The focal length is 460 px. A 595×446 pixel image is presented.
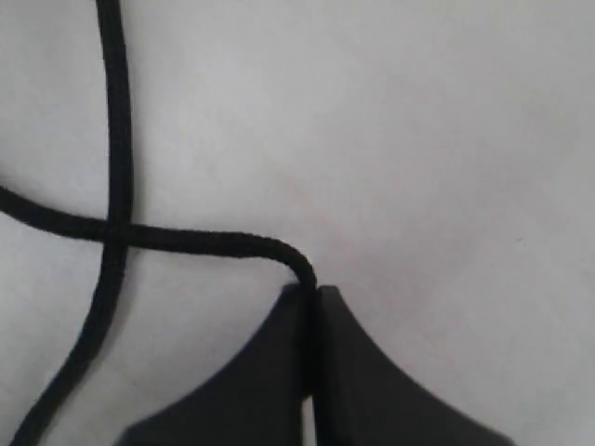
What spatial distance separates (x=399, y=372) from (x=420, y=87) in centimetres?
11.0

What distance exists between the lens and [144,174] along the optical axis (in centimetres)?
14.1

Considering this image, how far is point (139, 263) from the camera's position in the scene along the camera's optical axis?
138 mm

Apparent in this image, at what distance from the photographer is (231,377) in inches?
2.87

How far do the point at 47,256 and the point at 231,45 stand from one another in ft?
0.280

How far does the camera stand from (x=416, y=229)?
153 millimetres

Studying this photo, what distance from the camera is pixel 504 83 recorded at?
0.540 ft

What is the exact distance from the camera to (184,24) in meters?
0.148

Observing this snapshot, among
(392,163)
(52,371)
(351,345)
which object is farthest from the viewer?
(392,163)

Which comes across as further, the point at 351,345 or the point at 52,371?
the point at 52,371

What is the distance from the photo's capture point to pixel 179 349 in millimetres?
138

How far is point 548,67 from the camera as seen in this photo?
0.168 m

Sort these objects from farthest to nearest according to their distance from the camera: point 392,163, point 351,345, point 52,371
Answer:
point 392,163
point 52,371
point 351,345

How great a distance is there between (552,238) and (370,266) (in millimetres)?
67

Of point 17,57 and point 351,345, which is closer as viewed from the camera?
point 351,345

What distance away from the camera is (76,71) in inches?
5.53

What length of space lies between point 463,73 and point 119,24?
11.5 cm

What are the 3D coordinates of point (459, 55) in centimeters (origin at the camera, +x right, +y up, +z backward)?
(5.8, 5.3, -16.3)

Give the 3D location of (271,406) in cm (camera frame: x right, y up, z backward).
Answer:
(-0.3, -2.8, -6.4)

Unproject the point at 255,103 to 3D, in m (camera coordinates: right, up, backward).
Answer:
(-0.013, 0.033, -0.149)

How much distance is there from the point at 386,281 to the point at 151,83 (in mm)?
98

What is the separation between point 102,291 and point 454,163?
0.392 ft
